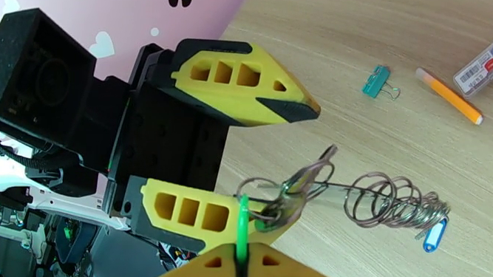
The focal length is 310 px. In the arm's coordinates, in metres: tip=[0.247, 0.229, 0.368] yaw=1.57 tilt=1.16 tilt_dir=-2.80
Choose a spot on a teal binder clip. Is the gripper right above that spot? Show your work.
Teal binder clip: pixel (377, 80)
Where the gripper would land: (408, 253)
Error right in the image ≈ 0.009 m (measured parallel to the ground, though from here the point appears left of the landing spot)
Error up in the image ≈ 0.268 m
Image right, in the arm's axes = (cos(yaw), sin(yaw)) = (cos(1.57), sin(1.57)) = (0.001, 1.000)
Image up, in the arm's axes = (-sin(yaw), cos(yaw)) = (-1.000, 0.001)
Move = error right × image right + error up × image up = 0.009 × (0.001, 1.000) + 0.268 × (-1.000, 0.001) = (-0.268, 0.009) m
New position = tip + move = (0.247, 0.229) + (-0.268, 0.009) = (-0.021, 0.238) m
Distance to move = √((-0.268)² + 0.009²) = 0.268 m
Lined up (within 0.02 m)? 0.268 ≥ 0.02, so no
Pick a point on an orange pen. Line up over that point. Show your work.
Orange pen: pixel (434, 83)
Where the gripper would land: (408, 253)
Error right in the image ≈ 0.096 m
Error up in the image ≈ 0.224 m
Image right, in the arm's axes = (cos(yaw), sin(yaw)) = (cos(1.57), sin(1.57)) = (0.001, 1.000)
Image up, in the arm's axes = (-sin(yaw), cos(yaw)) = (-1.000, 0.001)
Move = error right × image right + error up × image up = 0.096 × (0.001, 1.000) + 0.224 × (-1.000, 0.001) = (-0.224, 0.096) m
New position = tip + move = (0.247, 0.229) + (-0.224, 0.096) = (0.023, 0.325) m
Distance to move = √((-0.224)² + 0.096²) = 0.244 m
Lined up already (within 0.02 m)? 0.244 ≥ 0.02, so no
